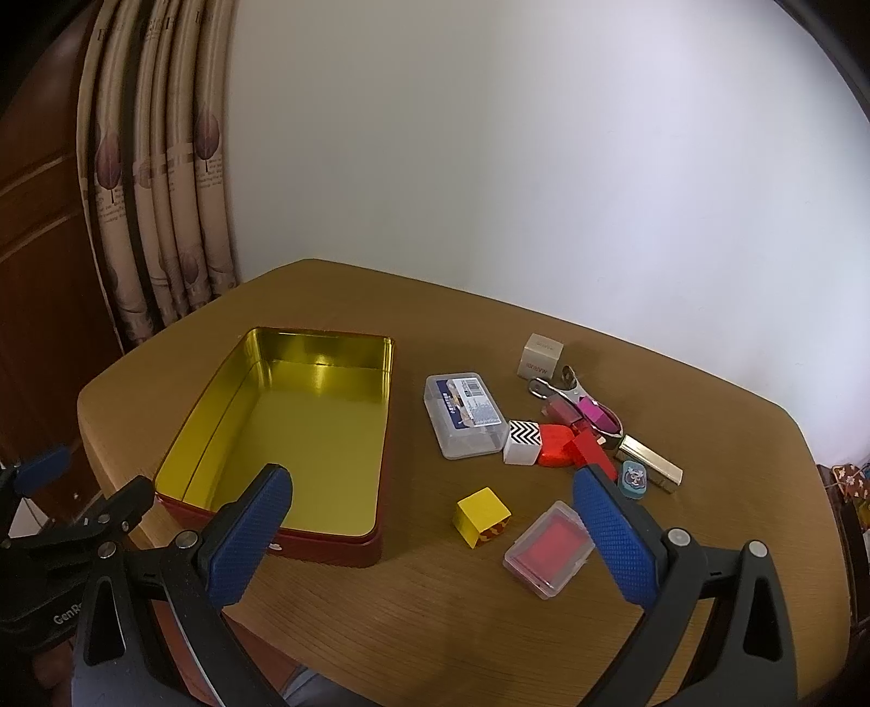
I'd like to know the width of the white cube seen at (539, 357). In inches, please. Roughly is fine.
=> 2 in
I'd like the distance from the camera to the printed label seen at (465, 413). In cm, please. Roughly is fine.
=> 29 cm
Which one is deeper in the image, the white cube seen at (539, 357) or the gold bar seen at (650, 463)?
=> the white cube
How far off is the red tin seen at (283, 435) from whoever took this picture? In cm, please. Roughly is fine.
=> 29 cm
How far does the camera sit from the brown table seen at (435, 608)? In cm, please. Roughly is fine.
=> 18 cm
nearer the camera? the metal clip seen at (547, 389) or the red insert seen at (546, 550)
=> the red insert
